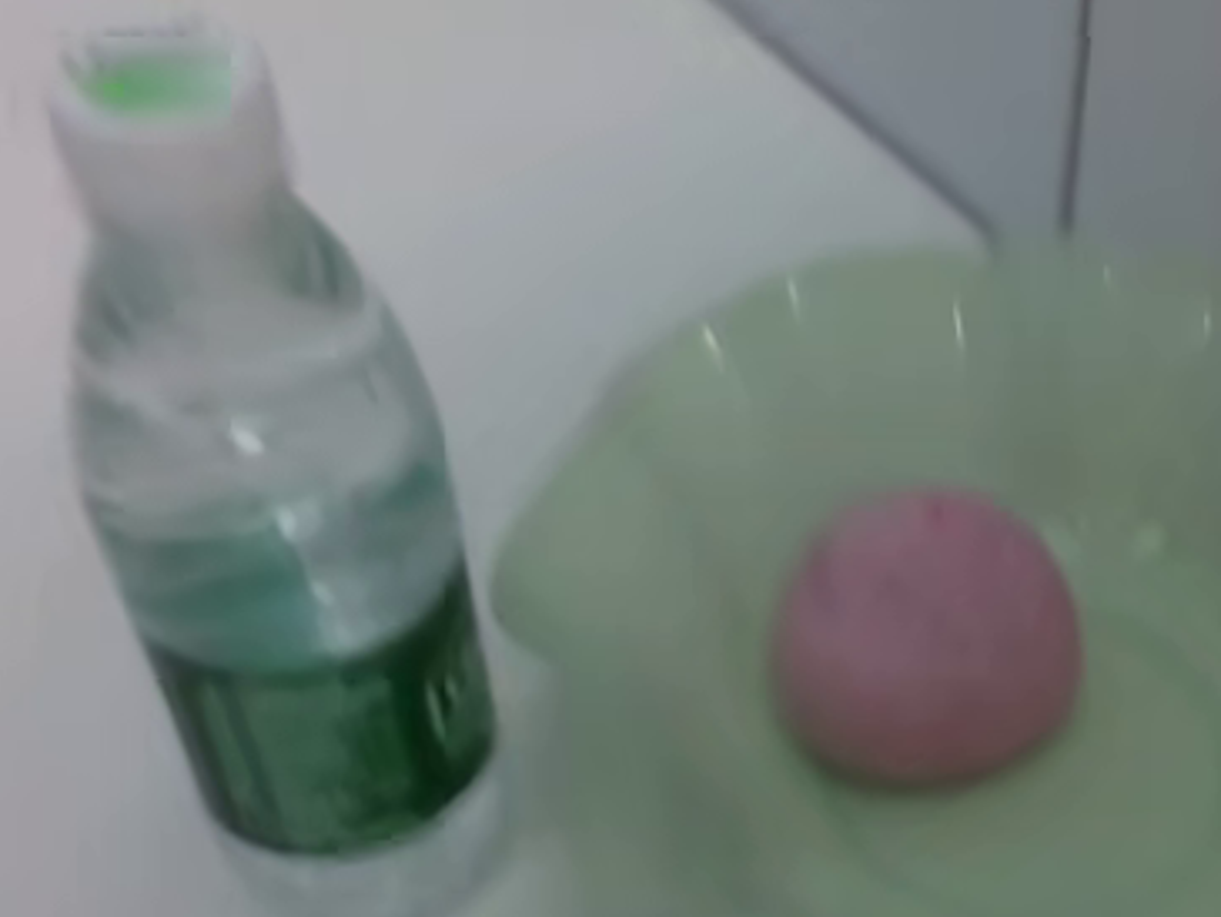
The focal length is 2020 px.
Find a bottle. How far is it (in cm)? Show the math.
Location: (252, 409)
Edge pixels: (89, 513), (443, 442)
Size in the image = sqrt((443 - 89)**2 + (513 - 442)**2) = 361 px
Real size ~ 5.8 cm
Distance from the camera = focal length * real size / size in the image = 2020 * 5.8 / 361 = 32.5 cm
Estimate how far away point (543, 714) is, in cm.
44.8
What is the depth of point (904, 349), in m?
0.466
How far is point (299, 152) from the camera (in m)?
0.584
